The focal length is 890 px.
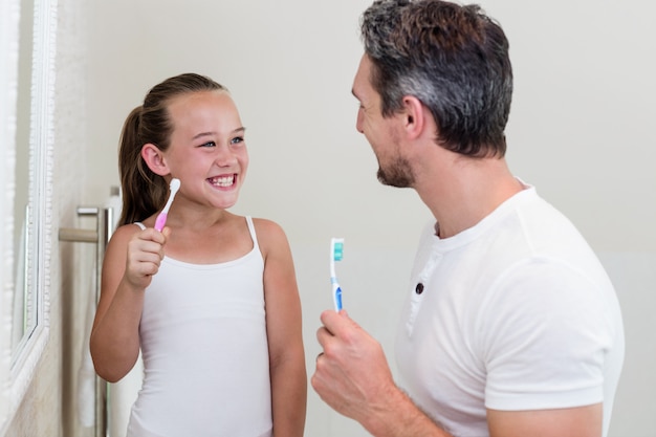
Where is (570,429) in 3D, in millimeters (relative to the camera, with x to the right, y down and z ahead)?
(274, 238, 1001)

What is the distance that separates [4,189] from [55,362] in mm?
784

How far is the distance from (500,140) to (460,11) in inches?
7.1

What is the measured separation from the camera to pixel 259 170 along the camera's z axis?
2275mm

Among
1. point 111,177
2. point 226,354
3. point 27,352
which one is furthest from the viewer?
point 111,177

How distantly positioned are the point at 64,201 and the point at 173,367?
16.5 inches

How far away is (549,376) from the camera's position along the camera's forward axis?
1001 millimetres

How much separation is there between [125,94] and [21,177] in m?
1.13

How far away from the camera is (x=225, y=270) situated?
1531mm

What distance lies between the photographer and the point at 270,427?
4.97 ft

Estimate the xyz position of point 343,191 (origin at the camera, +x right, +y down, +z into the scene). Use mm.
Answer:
(40, -71, 2316)

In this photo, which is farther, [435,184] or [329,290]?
[329,290]

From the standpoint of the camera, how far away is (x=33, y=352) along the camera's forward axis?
3.89 feet

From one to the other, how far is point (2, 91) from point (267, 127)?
146 centimetres

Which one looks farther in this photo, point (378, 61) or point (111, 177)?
point (111, 177)

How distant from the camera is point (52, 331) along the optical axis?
1.50 m

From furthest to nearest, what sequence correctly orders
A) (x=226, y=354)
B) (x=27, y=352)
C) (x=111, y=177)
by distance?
(x=111, y=177) → (x=226, y=354) → (x=27, y=352)

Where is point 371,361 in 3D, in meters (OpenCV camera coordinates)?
(0.05, 0.18, 1.09)

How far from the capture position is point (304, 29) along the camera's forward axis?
2.27 m

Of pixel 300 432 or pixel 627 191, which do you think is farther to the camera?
pixel 627 191

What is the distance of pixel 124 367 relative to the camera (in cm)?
147

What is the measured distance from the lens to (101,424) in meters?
1.75

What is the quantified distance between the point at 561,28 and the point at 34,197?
1.54 metres
